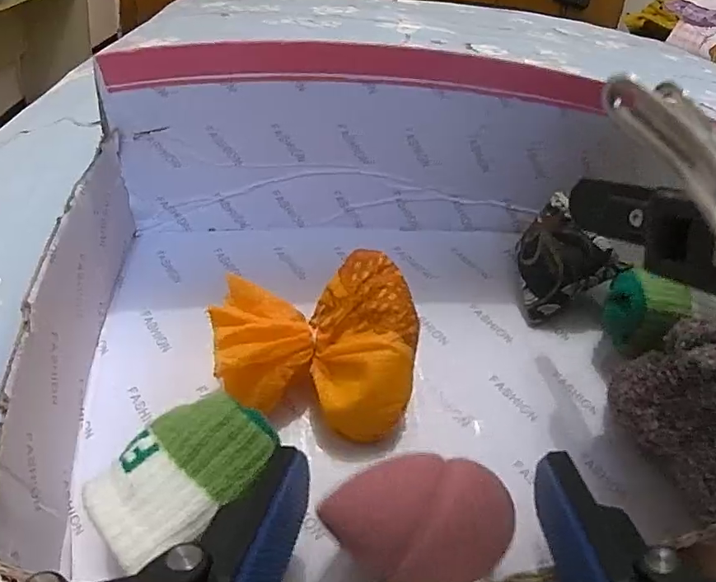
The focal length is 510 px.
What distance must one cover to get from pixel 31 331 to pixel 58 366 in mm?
21

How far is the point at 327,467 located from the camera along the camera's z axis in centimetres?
15.3

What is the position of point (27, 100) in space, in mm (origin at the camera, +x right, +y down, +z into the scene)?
(-1427, -829, 1708)

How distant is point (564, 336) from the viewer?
7.76 inches

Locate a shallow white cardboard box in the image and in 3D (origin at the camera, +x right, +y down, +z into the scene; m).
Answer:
(358, 155), at (-0.001, -0.057, 0.206)

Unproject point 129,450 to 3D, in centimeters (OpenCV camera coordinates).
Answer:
(-5.7, 3.8, 11.1)

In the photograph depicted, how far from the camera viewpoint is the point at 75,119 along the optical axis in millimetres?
379

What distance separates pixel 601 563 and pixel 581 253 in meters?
0.14

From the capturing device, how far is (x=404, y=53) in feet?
0.56

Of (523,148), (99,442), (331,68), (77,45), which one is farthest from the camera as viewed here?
(77,45)

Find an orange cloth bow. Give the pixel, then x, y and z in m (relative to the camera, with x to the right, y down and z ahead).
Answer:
[325, 344], at (-0.011, 0.017, 0.160)

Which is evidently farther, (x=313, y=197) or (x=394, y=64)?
(x=313, y=197)

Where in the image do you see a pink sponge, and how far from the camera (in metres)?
[419, 530], 0.095 metres

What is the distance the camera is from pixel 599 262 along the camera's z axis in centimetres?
18.9

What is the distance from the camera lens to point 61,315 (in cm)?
14.9

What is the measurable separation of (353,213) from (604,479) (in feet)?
0.51

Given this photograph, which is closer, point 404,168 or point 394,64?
point 394,64

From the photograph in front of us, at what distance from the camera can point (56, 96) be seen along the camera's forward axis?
1.493ft

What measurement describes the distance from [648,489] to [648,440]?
1.19 inches

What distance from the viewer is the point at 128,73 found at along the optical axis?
0.537 ft
